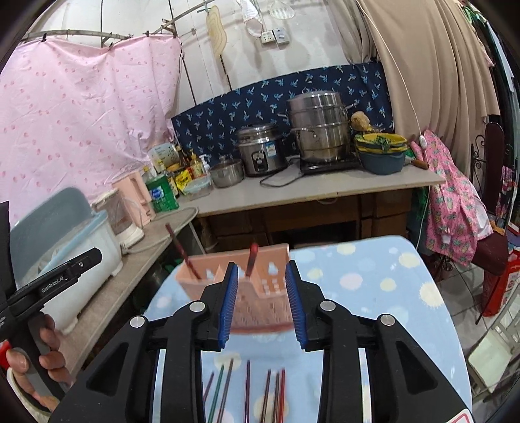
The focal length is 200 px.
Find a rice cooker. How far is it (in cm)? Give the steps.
Position in the image: (262, 156)
Endpoints: (239, 152), (281, 145)
Span in the image = sqrt((281 - 239)^2 + (152 - 145)^2) = 43 px
Actual span ≈ 22.1 cm
Depth = focal length * actual span / span in the image = 200 * 22.1 / 43 = 102.8 cm
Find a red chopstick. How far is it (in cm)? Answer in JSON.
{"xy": [168, 228], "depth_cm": 33.5}
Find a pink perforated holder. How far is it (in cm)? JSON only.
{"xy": [262, 309], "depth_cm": 29.4}
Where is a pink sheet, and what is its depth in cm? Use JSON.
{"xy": [109, 122], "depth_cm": 71.7}
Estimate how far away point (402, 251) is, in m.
0.386
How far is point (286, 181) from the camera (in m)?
0.882
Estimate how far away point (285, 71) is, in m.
1.030
